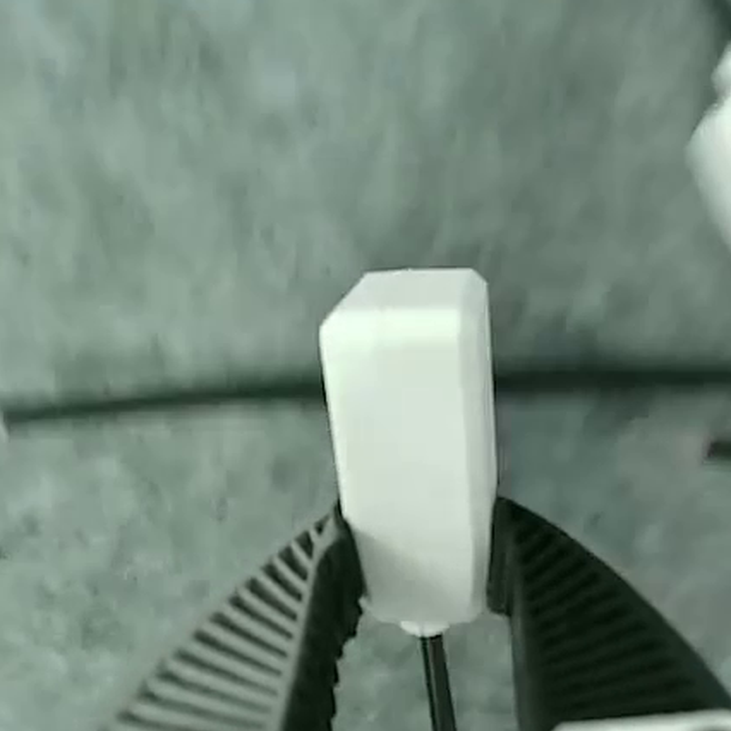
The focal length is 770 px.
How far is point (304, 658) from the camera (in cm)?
9.0
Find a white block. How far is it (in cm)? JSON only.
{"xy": [409, 429], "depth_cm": 10.8}
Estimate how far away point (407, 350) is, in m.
0.10
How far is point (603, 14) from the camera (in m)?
0.14
